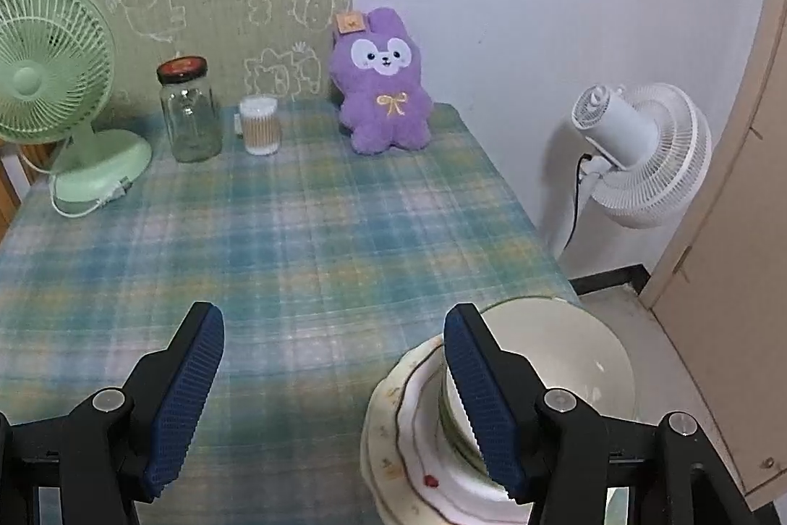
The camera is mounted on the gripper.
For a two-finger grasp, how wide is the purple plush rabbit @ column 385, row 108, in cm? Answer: 11.8 cm
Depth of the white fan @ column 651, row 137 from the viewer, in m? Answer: 0.644 m
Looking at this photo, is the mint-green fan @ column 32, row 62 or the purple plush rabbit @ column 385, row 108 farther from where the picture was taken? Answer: the purple plush rabbit
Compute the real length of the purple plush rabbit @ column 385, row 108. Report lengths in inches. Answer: 6.9 in
